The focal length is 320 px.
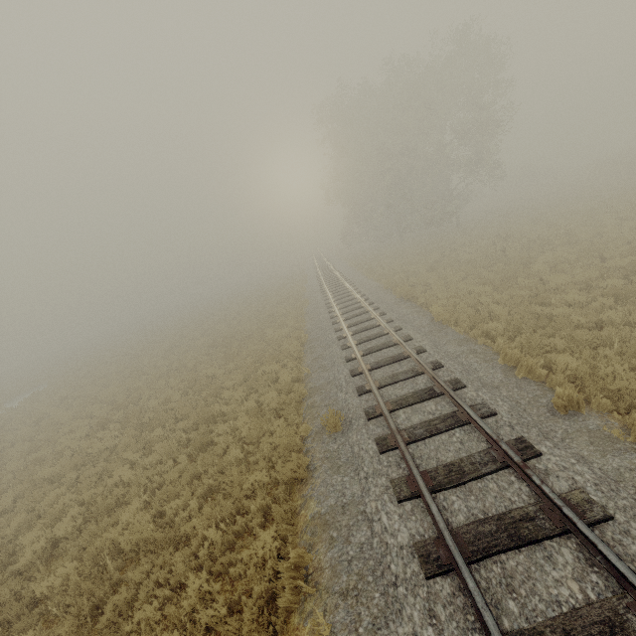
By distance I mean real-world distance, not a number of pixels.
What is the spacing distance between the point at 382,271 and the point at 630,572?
23.8 m

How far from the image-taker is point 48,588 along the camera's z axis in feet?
22.1

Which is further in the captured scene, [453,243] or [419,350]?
[453,243]

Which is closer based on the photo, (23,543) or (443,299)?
(23,543)

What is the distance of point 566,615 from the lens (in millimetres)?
3328

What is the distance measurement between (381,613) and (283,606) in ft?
5.44

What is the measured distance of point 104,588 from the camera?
603 centimetres

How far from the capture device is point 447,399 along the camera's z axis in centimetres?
740

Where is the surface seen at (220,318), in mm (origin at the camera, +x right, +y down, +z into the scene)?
(-9715, 49, 31562)

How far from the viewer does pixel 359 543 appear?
16.6 ft

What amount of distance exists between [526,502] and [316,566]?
334 centimetres

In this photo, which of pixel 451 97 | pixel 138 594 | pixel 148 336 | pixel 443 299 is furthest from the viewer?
pixel 148 336

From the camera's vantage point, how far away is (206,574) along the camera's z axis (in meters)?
5.53

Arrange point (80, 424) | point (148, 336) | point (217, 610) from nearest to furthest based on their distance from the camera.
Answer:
point (217, 610), point (80, 424), point (148, 336)

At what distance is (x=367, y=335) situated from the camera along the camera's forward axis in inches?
513

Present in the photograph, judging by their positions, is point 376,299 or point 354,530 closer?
point 354,530

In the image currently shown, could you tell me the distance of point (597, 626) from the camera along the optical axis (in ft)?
10.4

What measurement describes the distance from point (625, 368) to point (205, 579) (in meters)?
9.16

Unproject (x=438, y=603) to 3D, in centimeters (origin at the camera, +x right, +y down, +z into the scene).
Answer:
(146, 345, 384)

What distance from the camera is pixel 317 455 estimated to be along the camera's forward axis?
7449mm
